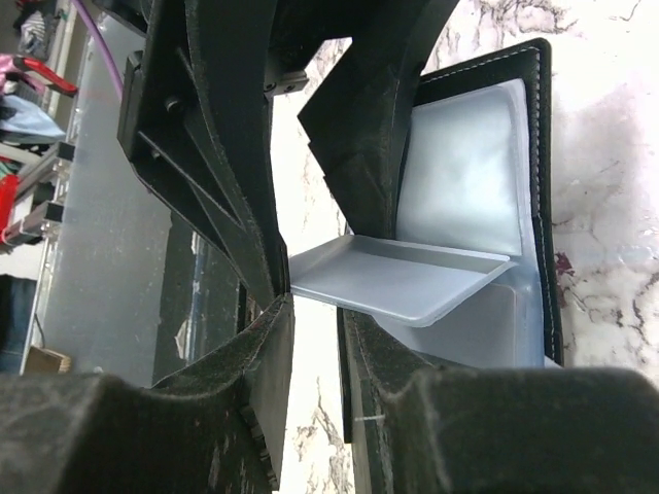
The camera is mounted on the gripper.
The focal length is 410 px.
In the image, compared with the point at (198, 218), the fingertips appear lower.
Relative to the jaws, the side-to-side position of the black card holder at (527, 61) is 6.9 cm right.
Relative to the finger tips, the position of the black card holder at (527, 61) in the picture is higher.
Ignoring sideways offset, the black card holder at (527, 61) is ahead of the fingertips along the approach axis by 4.8 cm.
